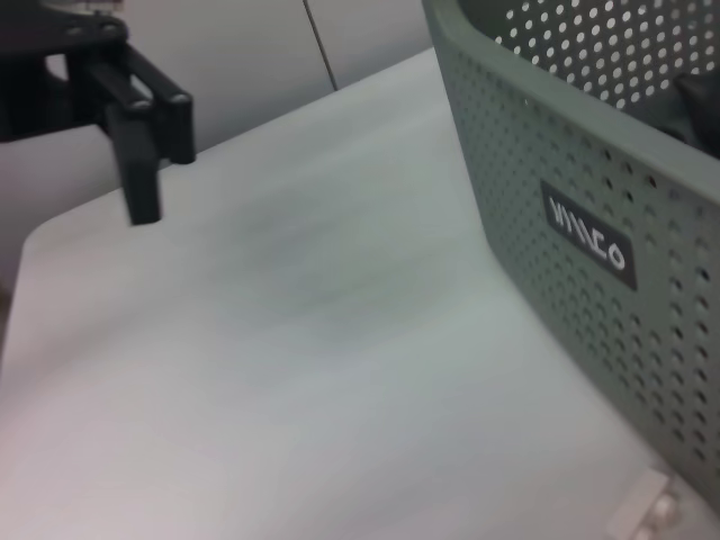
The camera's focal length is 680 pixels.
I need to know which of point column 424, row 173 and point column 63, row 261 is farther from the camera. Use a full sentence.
Of the pair point column 424, row 173 and point column 63, row 261, the one farther out is point column 63, row 261.

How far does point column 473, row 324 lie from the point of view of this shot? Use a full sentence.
Looking through the camera, point column 473, row 324 is about 369 millimetres away.

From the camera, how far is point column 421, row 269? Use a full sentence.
The z-distance from the camera to point column 421, row 269 is 419 millimetres.

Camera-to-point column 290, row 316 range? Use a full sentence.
The camera depth at point column 290, row 316 is 426 millimetres.

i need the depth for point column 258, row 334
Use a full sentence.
Point column 258, row 334 appears at a camera distance of 423 millimetres.

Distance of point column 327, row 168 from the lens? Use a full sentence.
From where the picture was taken, point column 327, row 168 is about 560 millimetres away.

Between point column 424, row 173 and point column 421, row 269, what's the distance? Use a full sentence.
The distance from point column 424, row 173 to point column 421, row 269 is 111 millimetres.

